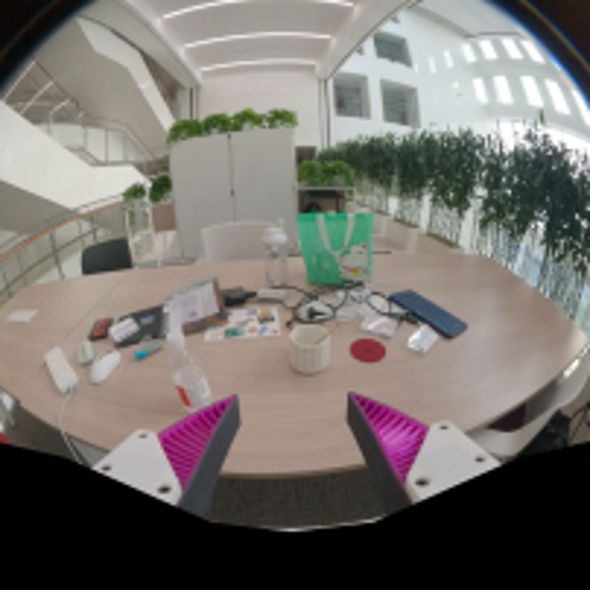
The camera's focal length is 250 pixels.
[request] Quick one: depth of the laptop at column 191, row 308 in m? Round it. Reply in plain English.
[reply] 0.77 m or so.
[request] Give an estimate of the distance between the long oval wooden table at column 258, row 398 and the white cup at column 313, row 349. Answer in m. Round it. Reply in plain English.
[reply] ~0.15 m
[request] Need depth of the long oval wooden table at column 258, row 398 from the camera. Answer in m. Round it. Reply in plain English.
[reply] I'd estimate 0.48 m.
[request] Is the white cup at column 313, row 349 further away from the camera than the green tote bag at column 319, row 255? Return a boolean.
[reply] False
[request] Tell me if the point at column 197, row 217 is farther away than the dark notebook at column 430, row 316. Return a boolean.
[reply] True
